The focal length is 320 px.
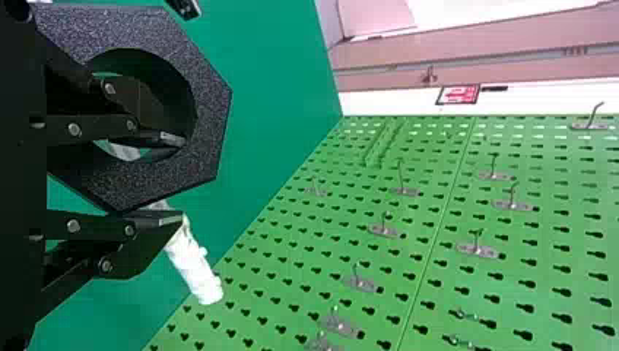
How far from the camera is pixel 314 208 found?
2.945 ft

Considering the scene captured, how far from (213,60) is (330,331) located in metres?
0.660

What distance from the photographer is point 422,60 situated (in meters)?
1.733

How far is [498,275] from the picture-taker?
0.597 m

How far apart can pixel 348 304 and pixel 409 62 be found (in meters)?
1.538

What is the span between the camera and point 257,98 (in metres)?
0.898

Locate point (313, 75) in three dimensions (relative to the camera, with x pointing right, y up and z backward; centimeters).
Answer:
(0.7, 36.0, -110.2)

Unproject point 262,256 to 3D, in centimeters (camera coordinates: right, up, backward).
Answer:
(-12.5, -19.9, -80.5)

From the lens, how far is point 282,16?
37.22 inches

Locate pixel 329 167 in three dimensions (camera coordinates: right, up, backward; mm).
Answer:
(59, 36, -1039)

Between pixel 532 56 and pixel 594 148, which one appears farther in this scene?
pixel 532 56

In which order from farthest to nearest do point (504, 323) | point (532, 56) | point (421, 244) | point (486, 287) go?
point (532, 56) → point (421, 244) → point (486, 287) → point (504, 323)

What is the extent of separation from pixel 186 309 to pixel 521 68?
1622 millimetres

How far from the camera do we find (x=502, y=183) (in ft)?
2.528

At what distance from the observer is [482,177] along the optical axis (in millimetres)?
806

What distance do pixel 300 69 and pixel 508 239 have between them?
769 mm

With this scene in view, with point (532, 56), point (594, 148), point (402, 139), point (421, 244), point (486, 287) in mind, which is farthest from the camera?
point (532, 56)

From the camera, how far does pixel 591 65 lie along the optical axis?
1.257 metres

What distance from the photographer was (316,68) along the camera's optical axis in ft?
3.653

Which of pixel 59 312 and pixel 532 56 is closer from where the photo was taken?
pixel 59 312

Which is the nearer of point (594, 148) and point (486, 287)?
point (486, 287)

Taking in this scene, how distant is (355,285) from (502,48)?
151.6cm

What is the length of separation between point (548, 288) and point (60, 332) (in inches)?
34.15
